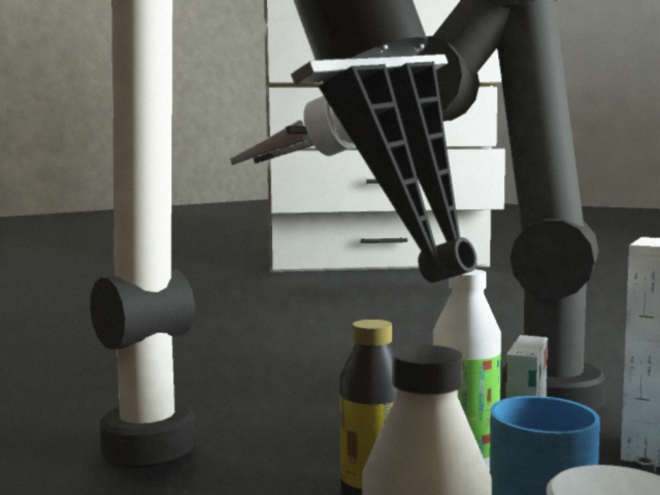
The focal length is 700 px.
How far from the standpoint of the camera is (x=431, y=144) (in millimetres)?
406

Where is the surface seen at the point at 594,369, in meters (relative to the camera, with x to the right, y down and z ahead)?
(0.285, 0.132, 0.759)

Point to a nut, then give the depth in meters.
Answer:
[645,464], 0.583 meters

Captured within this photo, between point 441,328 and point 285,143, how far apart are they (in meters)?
0.328

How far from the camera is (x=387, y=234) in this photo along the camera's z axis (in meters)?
1.695

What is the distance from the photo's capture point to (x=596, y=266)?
5.634 ft

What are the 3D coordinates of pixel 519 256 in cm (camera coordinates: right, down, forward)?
(19.4, 0.9, 72.1)

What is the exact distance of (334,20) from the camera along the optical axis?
1.187 feet

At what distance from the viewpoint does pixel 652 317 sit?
58.6 centimetres

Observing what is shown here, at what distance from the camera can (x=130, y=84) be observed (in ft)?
1.873

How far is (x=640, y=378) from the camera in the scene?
596mm

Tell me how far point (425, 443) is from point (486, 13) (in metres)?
0.539

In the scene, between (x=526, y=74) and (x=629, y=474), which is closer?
(x=629, y=474)

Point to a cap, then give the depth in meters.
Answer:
(450, 261), 0.374 meters

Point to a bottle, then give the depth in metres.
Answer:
(364, 399), 0.523 metres

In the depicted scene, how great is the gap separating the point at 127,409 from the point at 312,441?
0.564 feet

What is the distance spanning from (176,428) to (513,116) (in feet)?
1.482

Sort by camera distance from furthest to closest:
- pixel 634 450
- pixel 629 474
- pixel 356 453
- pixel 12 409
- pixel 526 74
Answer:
1. pixel 12 409
2. pixel 526 74
3. pixel 634 450
4. pixel 356 453
5. pixel 629 474

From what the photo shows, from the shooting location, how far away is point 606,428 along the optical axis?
2.247ft

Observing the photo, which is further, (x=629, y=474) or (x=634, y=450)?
(x=634, y=450)

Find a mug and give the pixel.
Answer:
(538, 451)
